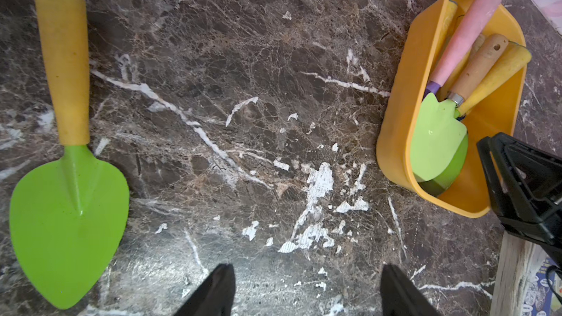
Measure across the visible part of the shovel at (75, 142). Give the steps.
Actual span ~ 19.2 cm
Opposite edges: (58, 308), (87, 35)
Span in the image = sqrt((87 - 58)**2 + (308 - 35)**2) = 275 px
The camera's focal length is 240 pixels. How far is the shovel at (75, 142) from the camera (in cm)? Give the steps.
Distance from the camera = focal length * actual span / span in the image = 240 * 19.2 / 275 = 16.8 cm
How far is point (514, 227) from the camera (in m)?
0.238
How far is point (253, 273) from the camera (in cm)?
24.5
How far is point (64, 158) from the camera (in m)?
0.184
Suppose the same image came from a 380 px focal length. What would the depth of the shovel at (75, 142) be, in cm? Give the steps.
Distance from the camera = focal length * actual span / span in the image = 380 * 19.2 / 275 = 26.5 cm
